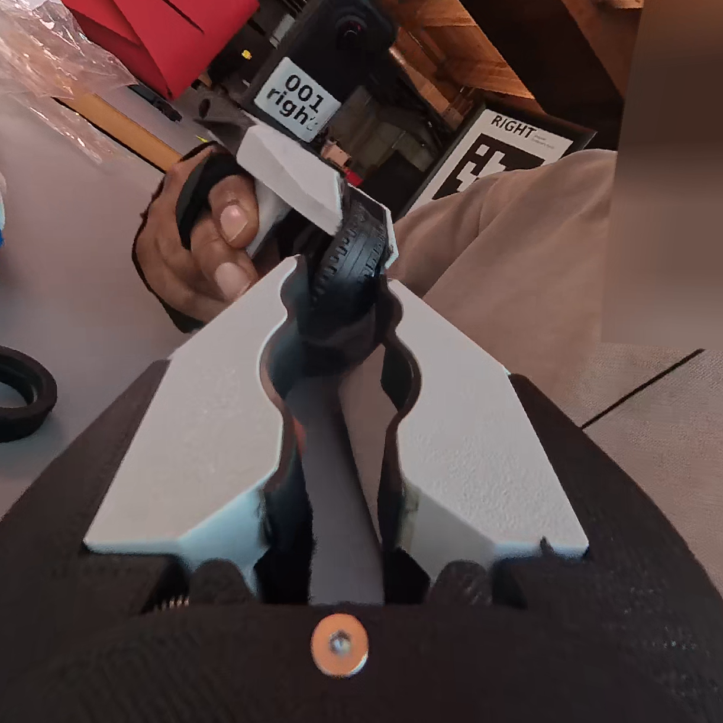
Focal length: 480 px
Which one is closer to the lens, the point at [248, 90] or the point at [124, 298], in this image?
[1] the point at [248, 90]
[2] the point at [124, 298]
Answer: 1
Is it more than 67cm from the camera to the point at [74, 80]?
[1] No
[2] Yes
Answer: 1
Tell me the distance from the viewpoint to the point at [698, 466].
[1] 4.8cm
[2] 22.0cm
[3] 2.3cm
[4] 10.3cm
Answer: 2
